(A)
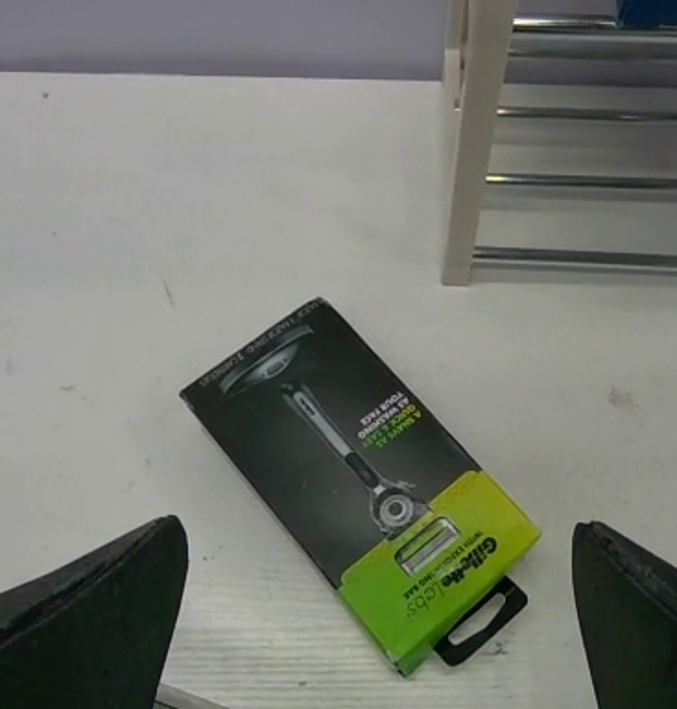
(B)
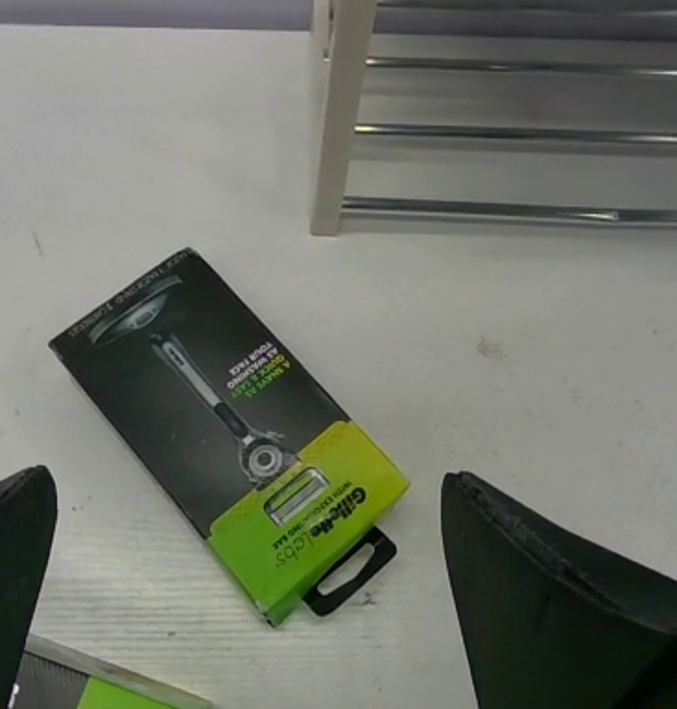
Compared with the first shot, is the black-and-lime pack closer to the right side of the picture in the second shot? No
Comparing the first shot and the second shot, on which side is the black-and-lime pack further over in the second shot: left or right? Left
